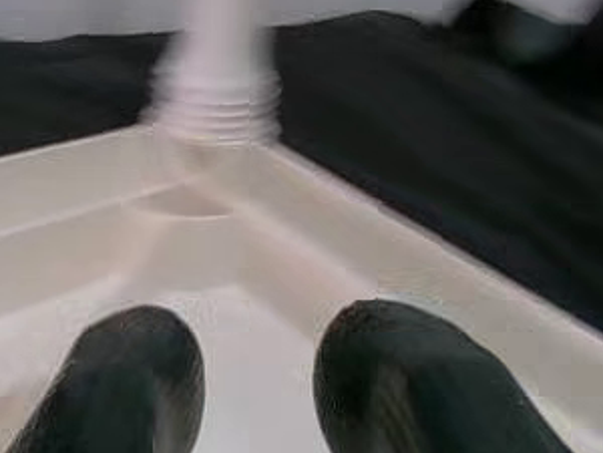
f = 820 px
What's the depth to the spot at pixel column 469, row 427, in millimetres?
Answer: 68 mm
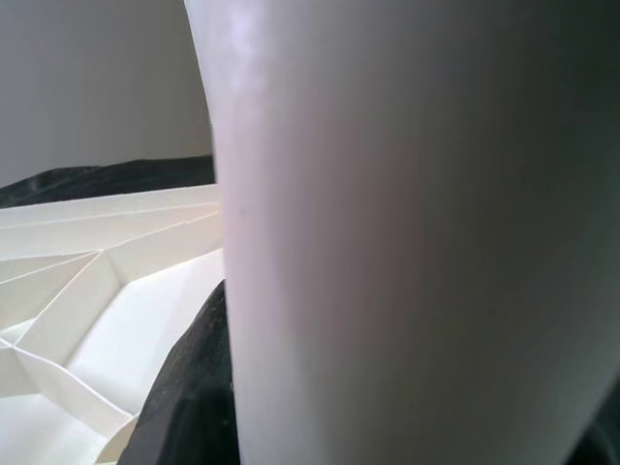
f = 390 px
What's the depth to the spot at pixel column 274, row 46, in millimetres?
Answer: 94 mm
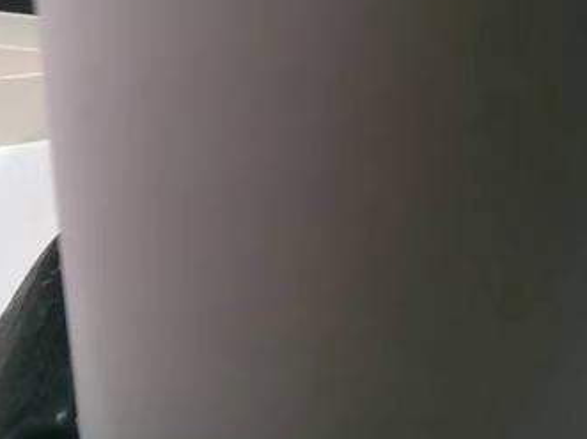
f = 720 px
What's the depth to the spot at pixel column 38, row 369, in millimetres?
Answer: 80 mm
